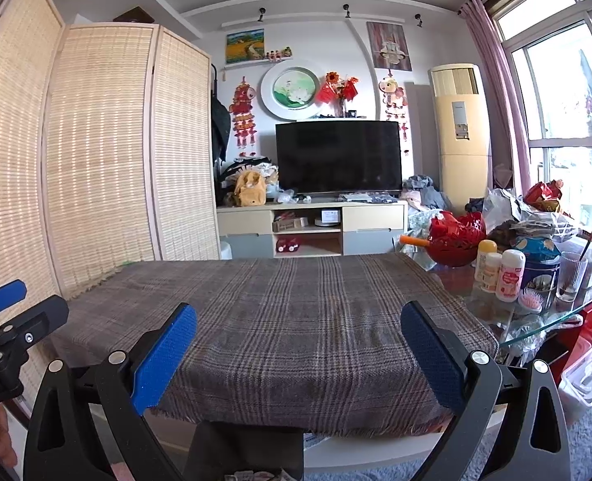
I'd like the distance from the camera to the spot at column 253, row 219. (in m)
About 1.80m.

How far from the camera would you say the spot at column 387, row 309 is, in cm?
About 45cm.

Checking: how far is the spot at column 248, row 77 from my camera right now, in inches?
About 79in.

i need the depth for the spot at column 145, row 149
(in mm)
About 845mm.

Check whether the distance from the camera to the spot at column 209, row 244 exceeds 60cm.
Yes.

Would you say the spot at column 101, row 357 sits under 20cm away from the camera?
No.

